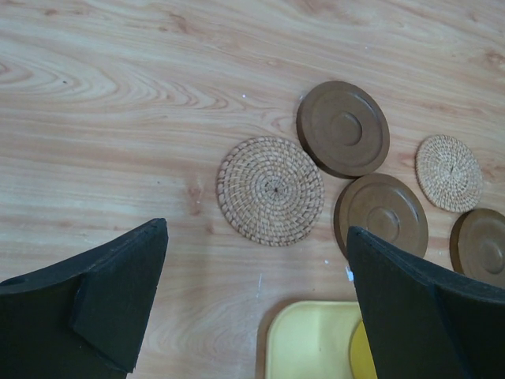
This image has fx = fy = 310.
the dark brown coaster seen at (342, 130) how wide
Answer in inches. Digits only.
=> 4.2
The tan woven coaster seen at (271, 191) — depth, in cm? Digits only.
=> 29.6
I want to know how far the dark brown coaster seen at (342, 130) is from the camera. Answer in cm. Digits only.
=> 33.0
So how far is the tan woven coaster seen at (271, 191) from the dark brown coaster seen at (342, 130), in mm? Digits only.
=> 108
